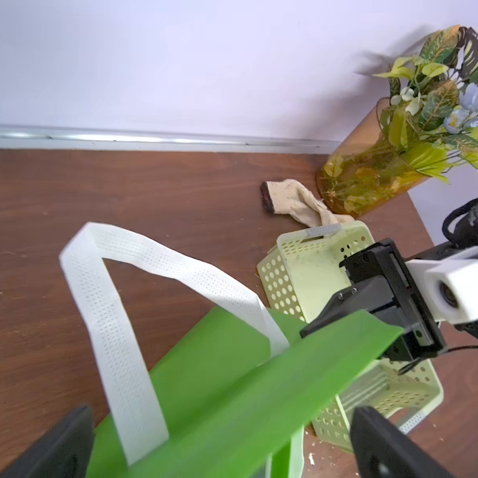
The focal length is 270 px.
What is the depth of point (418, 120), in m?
0.436
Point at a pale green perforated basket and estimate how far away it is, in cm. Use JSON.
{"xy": [302, 276], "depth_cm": 49.9}
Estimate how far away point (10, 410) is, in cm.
28.3
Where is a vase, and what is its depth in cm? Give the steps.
Position in the image: (363, 175)
Endpoints: (348, 136), (384, 202)
Apparent span = sqrt((384 - 348)^2 + (202 - 136)^2) = 75 px
Actual span ≈ 14.3 cm
Distance from the camera = focal length * actual span / apparent span = 270 * 14.3 / 75 = 51.5 cm
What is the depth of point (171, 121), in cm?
47.7
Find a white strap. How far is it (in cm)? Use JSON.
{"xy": [100, 234], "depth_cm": 16.4}
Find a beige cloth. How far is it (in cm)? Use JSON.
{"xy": [294, 201], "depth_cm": 53.6}
